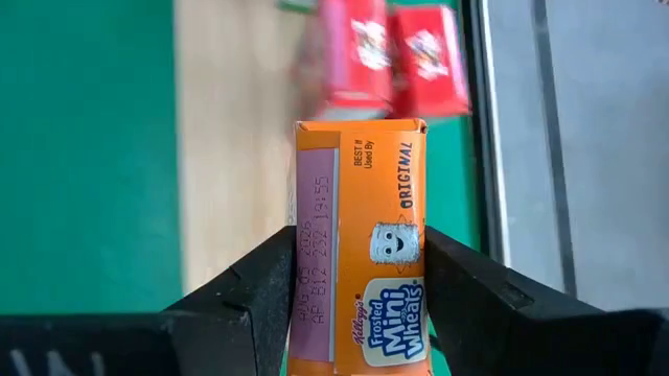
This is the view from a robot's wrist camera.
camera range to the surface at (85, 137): 307 millimeters.
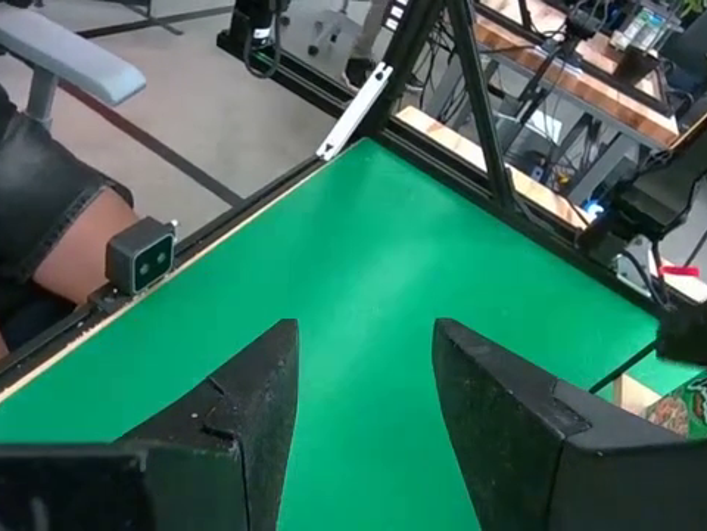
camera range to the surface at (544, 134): 2958 millimeters.
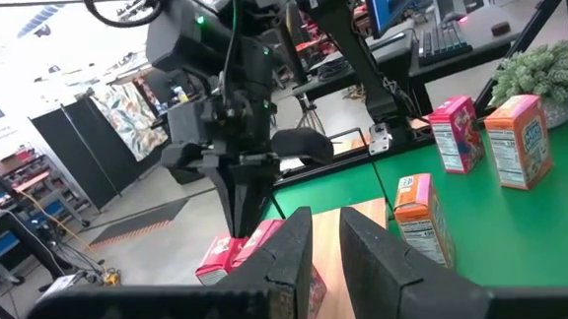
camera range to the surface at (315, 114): 1411 millimeters.
